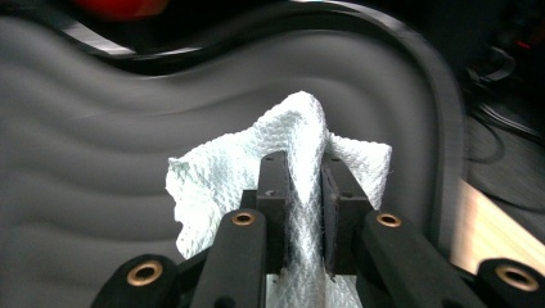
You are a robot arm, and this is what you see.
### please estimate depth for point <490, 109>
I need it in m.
~1.457 m.

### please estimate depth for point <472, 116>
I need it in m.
~1.448 m.

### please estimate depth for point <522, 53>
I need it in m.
~1.315 m.

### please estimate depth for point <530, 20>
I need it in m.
~1.226 m.

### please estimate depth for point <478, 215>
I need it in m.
~0.318 m.

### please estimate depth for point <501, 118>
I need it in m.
~1.425 m.

